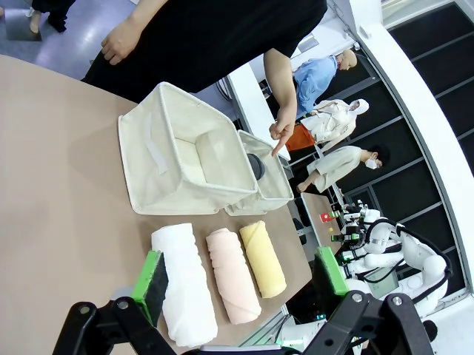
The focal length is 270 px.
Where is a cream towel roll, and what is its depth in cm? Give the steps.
Position in the image: (232, 275)
Edges: (216, 281), (248, 270)
Span in pixels = sqrt((248 - 216)^2 + (281 - 270)^2) = 34 px
Actual span ≈ 7.4 cm
Depth = focal length * actual span / span in pixels = 270 * 7.4 / 34 = 58.8 cm
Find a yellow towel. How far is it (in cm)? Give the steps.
Position in the image: (267, 270)
Edges: (250, 224), (276, 295)
Span in pixels = sqrt((276 - 250)^2 + (295 - 224)^2) = 76 px
Actual span ≈ 20.9 cm
Depth = focal length * actual span / span in pixels = 270 * 20.9 / 76 = 74.2 cm
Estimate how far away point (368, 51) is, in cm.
346.5
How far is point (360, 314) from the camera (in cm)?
8.2
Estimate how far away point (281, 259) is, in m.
0.925
